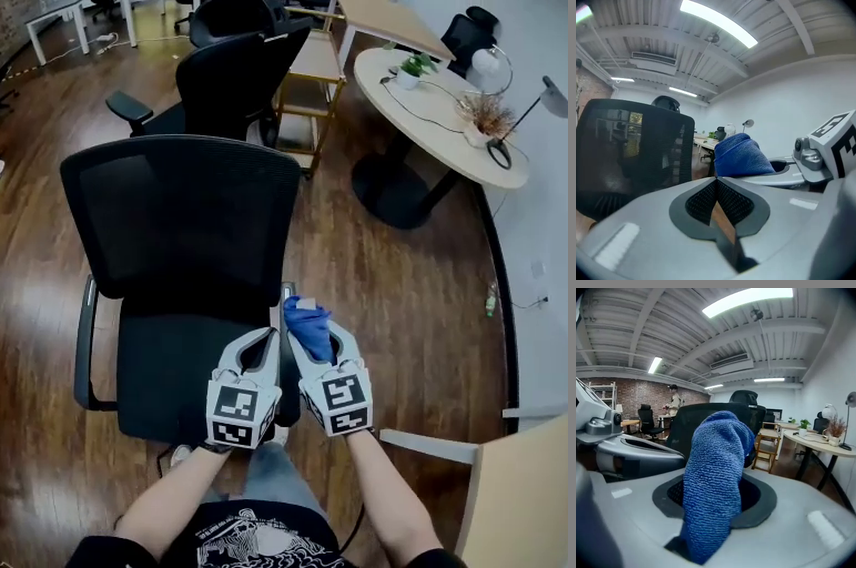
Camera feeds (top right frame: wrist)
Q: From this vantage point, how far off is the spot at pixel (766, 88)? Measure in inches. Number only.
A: 61.1
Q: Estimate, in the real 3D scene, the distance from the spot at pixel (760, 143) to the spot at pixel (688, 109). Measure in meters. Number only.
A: 4.210
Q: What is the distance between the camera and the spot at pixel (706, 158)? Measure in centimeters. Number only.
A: 284.7
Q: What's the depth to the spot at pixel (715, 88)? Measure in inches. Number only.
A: 125.9
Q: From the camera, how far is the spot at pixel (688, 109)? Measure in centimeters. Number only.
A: 445.7
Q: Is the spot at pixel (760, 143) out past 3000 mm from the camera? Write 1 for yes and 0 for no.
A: 0
